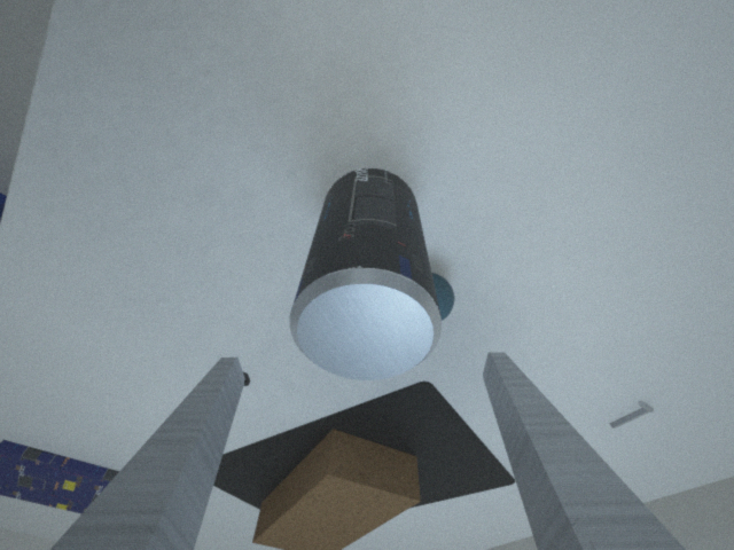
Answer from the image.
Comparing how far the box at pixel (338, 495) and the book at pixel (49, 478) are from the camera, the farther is the book.
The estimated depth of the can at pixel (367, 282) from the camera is 131 mm.
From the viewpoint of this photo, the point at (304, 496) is 401 mm away.
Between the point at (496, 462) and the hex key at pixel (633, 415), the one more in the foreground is the hex key at pixel (633, 415).
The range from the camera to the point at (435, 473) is 469 mm.
